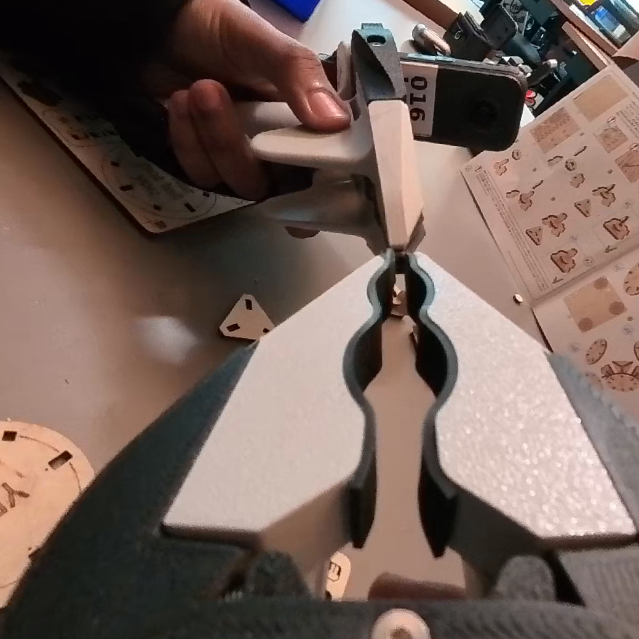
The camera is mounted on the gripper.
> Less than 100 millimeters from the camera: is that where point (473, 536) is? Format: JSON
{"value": true}
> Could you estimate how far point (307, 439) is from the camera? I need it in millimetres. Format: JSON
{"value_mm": 79}
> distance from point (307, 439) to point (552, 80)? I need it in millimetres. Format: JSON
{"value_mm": 3005}
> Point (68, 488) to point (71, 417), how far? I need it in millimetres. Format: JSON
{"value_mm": 25}
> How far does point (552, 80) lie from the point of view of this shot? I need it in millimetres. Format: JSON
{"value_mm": 2461}
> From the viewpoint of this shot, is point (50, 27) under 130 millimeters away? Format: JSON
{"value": false}
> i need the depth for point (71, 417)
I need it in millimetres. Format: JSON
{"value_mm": 188}
